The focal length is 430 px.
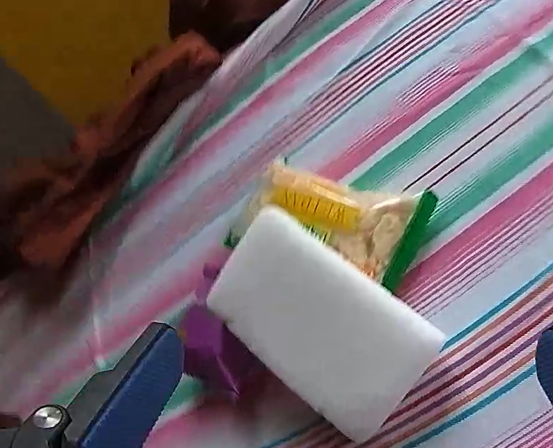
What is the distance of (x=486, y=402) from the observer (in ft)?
0.481

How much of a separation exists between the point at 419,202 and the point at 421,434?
0.104 metres

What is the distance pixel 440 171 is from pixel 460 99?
4.5 centimetres

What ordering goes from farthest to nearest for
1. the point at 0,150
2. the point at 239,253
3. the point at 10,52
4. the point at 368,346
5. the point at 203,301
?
1. the point at 0,150
2. the point at 10,52
3. the point at 203,301
4. the point at 239,253
5. the point at 368,346

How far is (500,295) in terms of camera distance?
161mm

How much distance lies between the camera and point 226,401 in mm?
224

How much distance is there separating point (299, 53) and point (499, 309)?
23.3cm

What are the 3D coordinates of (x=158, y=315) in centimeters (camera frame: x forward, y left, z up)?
(28.4, 8.2, -6.2)

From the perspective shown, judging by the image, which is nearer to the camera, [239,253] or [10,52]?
[239,253]

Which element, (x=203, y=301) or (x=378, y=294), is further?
(x=203, y=301)

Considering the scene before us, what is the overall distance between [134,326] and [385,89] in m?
0.233

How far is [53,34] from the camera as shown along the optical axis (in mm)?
748

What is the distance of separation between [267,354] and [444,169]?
0.400ft

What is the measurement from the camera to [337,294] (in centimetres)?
15.7

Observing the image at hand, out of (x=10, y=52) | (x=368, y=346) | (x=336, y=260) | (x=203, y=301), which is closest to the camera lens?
(x=368, y=346)

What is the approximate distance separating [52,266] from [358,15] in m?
0.318

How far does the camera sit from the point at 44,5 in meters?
0.705

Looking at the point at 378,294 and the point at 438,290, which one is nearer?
the point at 378,294

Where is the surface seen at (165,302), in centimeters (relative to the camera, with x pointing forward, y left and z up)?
(28.5, 7.6, -5.3)

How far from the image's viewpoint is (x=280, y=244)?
0.613ft

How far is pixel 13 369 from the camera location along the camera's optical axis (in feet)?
1.334

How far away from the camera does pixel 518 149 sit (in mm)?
179

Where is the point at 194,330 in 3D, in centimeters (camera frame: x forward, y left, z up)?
(21.7, 4.3, -5.4)
